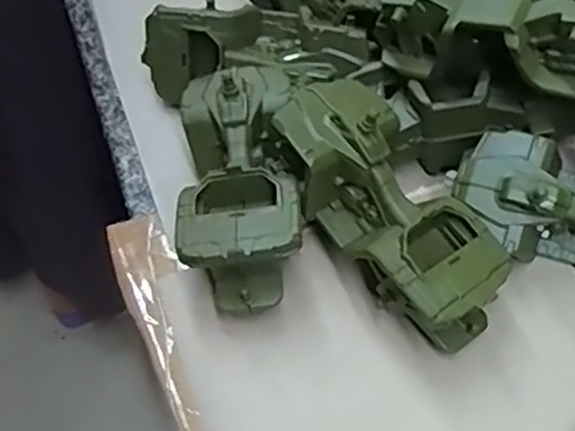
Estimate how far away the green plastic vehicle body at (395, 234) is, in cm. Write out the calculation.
Endpoints: (294, 94), (483, 330)
Physical size ≈ 19.1 cm
Size in the image = sqrt((483 - 294)^2 + (330 - 94)^2) = 302 px
Focal length ≈ 700 px
Depth = focal length * physical size / size in the image = 700 * 19.1 / 302 = 44.3 cm
